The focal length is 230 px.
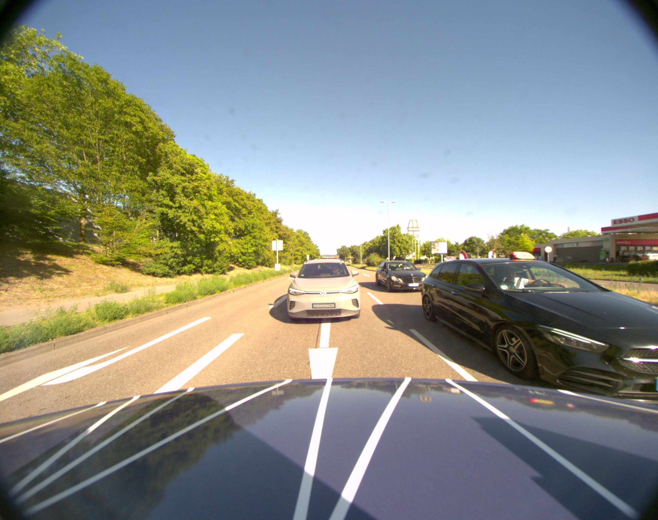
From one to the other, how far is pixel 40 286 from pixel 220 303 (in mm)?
6192

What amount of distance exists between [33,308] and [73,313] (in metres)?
1.77

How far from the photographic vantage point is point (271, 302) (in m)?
9.94

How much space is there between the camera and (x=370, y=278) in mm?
20696

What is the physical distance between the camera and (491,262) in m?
45.3

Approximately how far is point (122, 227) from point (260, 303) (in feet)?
38.7

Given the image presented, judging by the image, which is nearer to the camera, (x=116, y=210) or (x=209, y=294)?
(x=209, y=294)

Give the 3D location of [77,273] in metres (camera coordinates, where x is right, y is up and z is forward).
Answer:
(-12.08, -0.54, 11.04)

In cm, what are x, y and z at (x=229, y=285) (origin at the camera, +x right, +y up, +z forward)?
(-625, -141, 1435)

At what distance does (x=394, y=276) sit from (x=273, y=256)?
31.8 meters

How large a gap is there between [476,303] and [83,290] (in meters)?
14.3

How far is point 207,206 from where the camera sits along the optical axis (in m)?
16.3

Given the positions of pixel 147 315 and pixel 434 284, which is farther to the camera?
pixel 147 315

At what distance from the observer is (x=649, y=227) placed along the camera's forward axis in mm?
29966

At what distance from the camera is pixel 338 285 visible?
20.1 ft

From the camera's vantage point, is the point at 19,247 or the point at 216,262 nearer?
the point at 19,247

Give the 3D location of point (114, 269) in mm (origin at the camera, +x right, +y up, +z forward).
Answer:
(-12175, -390, 13050)

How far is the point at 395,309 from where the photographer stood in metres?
7.69

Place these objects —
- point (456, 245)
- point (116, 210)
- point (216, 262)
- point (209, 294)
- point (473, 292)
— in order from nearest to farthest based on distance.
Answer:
1. point (473, 292)
2. point (209, 294)
3. point (116, 210)
4. point (216, 262)
5. point (456, 245)

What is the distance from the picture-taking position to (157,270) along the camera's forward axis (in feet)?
47.1

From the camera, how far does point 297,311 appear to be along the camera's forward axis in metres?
5.41

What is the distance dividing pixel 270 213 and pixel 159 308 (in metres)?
39.2

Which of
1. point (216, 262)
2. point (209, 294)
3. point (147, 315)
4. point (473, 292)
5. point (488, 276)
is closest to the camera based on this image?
point (488, 276)
